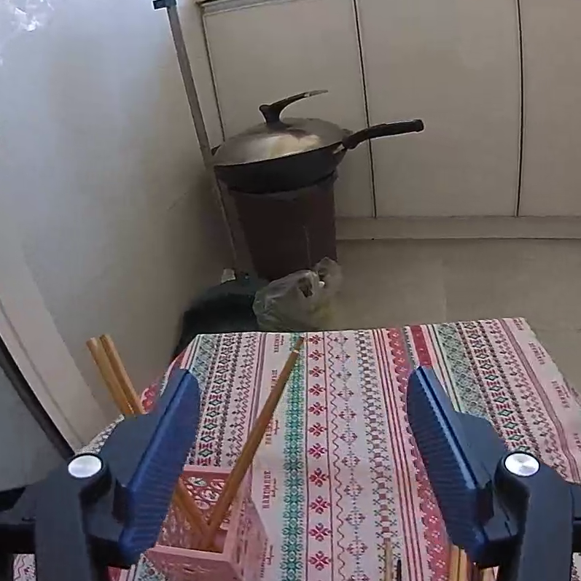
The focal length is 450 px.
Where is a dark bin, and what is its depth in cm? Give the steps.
Position in the image: (289, 228)
Edge pixels: (244, 236), (335, 220)
Size in the image = √((335 - 244)² + (236 - 220)²) = 92 px
True size ≈ 21.7 cm
Depth = focal length · true size / size in the image = 450 · 21.7 / 92 = 106.1 cm
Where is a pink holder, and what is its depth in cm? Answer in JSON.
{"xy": [232, 570], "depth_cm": 25.1}
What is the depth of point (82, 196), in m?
0.665
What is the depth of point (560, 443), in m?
0.363
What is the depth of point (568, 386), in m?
0.429
